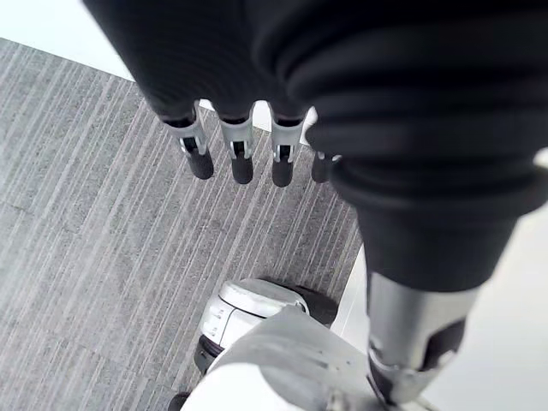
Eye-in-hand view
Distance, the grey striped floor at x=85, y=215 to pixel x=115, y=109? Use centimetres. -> Approx. 27.4 cm
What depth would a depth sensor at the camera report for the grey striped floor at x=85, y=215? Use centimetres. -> Approx. 62.0 cm
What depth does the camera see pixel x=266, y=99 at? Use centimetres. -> Approx. 9.4 cm
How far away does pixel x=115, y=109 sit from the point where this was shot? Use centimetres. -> Approx. 65.4 cm
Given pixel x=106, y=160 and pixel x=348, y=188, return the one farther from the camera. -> Pixel x=106, y=160
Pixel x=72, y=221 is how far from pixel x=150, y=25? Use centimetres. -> Approx. 73.3 cm
